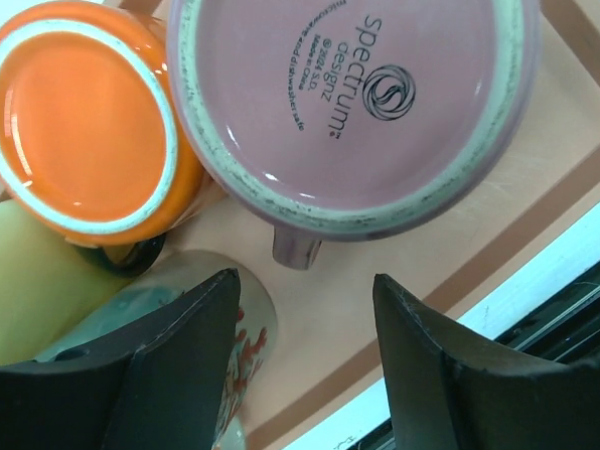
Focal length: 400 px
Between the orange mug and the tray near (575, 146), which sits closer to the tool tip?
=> The orange mug
